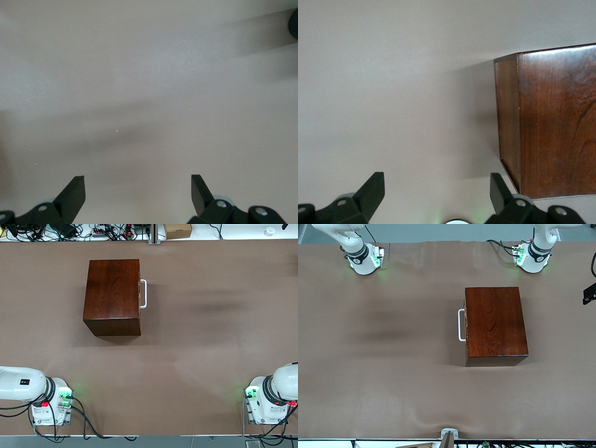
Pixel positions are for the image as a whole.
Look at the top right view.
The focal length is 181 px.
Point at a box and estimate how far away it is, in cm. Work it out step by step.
Position in the image: (550, 122)
Endpoints: (544, 49), (554, 196)
Size in pixels = sqrt((554 - 544)^2 + (196 - 49)^2) = 147 px
Physical size ≈ 33.7 cm
Depth = focal length * physical size / size in pixels = 181 * 33.7 / 147 = 41.5 cm
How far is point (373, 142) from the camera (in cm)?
64.0
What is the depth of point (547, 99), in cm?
37.5
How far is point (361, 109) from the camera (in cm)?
61.4
